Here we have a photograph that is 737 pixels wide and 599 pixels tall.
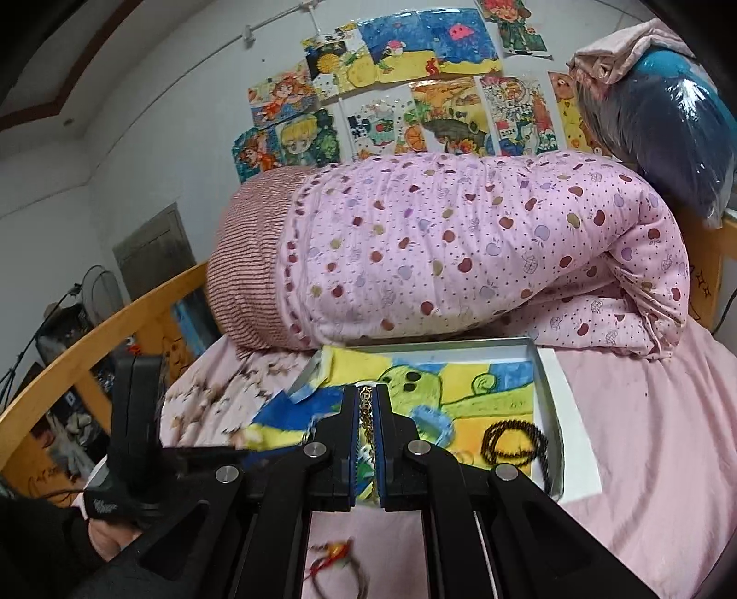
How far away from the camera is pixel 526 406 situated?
0.29 m

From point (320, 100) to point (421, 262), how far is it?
3.143 ft

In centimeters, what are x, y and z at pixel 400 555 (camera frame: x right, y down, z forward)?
(3.4, 21.1, 18.9)

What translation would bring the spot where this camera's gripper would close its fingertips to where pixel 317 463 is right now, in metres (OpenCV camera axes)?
(-0.014, 0.004, -0.056)

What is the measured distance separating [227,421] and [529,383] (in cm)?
46.2

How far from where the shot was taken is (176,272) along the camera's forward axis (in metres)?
1.41

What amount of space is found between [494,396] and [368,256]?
0.857ft

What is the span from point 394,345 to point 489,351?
145 millimetres

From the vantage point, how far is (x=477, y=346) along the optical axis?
0.39 meters

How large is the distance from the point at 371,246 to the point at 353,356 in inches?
6.93

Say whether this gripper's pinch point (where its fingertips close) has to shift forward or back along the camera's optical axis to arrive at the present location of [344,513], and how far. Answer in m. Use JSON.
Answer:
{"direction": "forward", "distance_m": 0.115}

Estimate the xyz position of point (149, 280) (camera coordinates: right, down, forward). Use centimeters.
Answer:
(-144.6, -27.1, 149.7)

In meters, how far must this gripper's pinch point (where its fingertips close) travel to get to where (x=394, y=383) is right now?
0.29

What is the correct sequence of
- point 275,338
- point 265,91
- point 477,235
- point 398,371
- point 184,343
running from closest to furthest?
point 477,235
point 398,371
point 275,338
point 184,343
point 265,91

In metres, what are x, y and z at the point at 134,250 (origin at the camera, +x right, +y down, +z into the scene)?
(-1.541, -0.472, 1.404)

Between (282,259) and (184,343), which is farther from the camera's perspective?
(184,343)

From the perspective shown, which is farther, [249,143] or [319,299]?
[249,143]

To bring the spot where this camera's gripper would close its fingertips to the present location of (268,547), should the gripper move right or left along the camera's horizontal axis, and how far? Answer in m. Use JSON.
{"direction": "left", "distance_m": 0.021}

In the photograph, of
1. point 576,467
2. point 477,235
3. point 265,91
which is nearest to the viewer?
point 576,467

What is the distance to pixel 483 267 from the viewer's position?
322 millimetres

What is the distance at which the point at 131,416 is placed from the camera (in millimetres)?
106

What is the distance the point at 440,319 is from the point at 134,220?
195.2 cm

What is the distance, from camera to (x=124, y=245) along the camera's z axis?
1.41 metres

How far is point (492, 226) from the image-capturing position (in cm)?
31.8

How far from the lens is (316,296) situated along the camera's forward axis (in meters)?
0.44

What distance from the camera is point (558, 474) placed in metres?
0.18

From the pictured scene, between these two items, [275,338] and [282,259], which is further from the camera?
[275,338]
